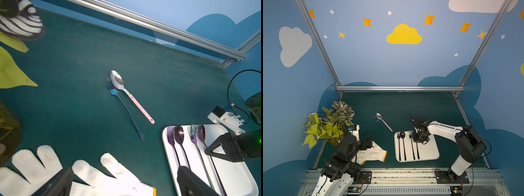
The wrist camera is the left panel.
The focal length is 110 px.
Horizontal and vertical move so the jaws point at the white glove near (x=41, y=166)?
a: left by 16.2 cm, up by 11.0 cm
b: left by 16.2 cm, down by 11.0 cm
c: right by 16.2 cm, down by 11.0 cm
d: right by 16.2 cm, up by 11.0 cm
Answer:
b
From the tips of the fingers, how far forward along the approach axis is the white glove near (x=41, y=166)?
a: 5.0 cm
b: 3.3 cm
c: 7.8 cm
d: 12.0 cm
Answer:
c
